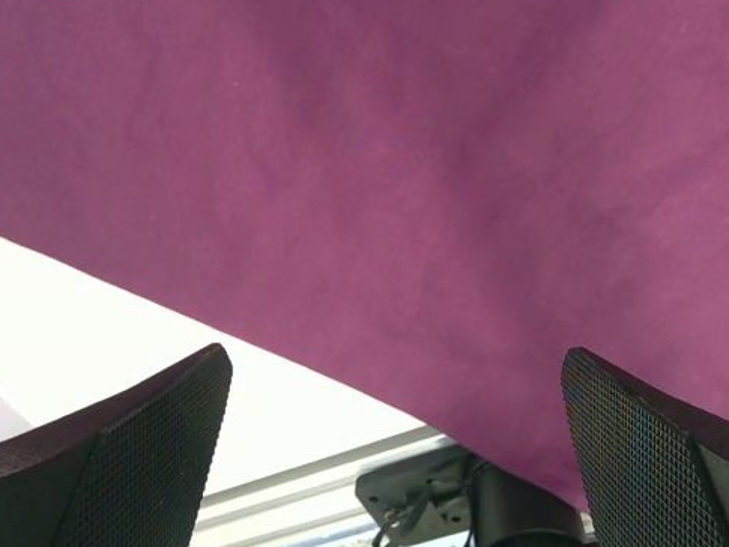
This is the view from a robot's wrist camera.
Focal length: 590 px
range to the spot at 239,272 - 307 mm.
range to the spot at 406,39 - 241 mm.
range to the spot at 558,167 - 264 mm.
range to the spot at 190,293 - 316 mm.
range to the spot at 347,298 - 311 mm.
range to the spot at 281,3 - 238 mm.
